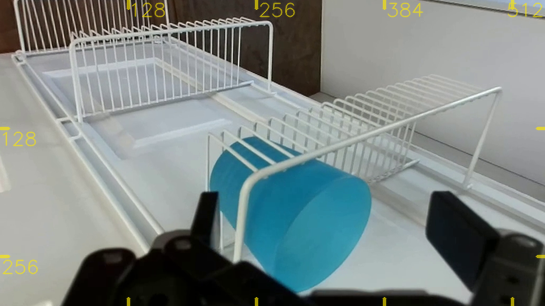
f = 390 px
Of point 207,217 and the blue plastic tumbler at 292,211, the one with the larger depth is the blue plastic tumbler at 292,211.
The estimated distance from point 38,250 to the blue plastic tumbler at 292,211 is 9 inches.
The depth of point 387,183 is 17 inches.
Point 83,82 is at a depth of 25 inches.
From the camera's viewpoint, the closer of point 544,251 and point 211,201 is point 544,251.
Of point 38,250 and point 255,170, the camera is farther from point 38,250.
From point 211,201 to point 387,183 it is 13 inches.
